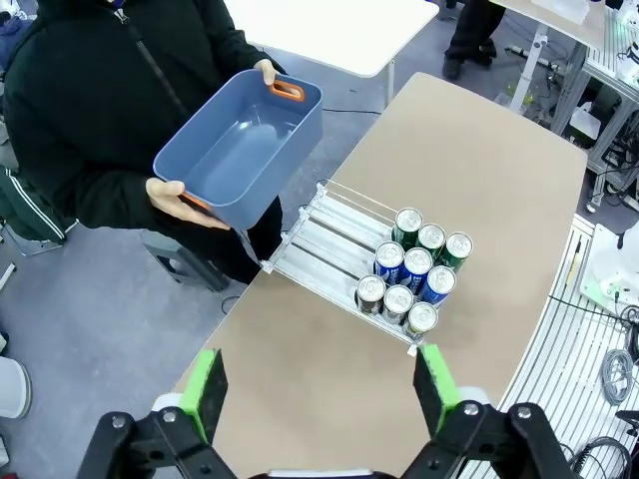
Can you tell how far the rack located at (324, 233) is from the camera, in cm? 82.0 cm.
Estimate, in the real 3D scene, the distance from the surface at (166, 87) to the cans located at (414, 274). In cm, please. 56.9 cm.
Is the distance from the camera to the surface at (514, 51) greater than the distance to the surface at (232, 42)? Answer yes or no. Yes.
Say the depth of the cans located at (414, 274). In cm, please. 62.2 cm.
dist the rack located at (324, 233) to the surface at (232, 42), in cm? 48.8 cm.
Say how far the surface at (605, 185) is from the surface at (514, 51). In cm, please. 129.4 cm.
